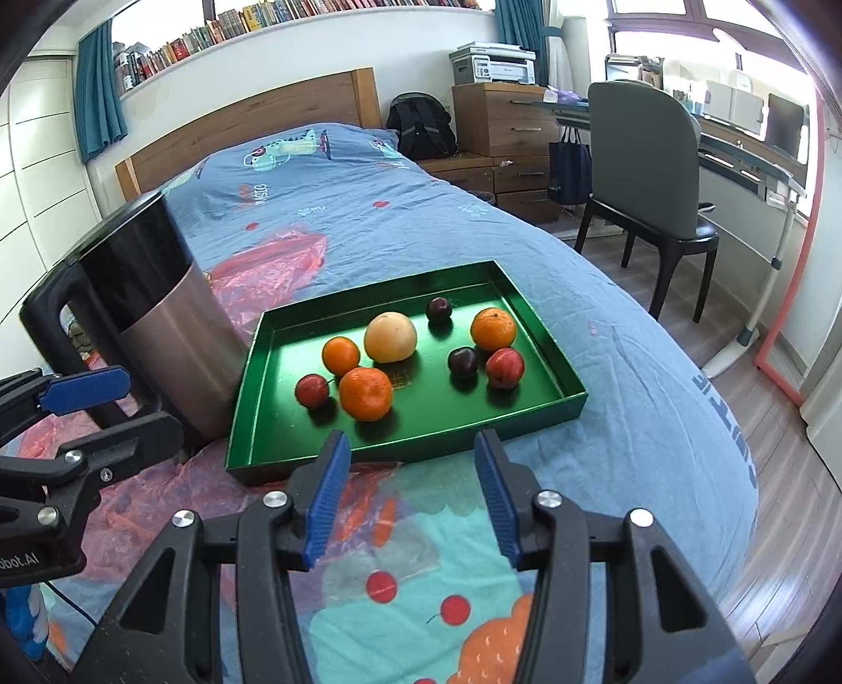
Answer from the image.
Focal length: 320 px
I'm about to grab the orange at pixel (363, 388). How wide is it in centimetres? Answer: 4.4
I'm about to grab the red apple at pixel (504, 369). How wide is it in centimetres? Answer: 3.4
Tell me how far into the scene the orange at pixel (363, 388) sits, measured from the camera. In centimetres, please. Answer: 25.6
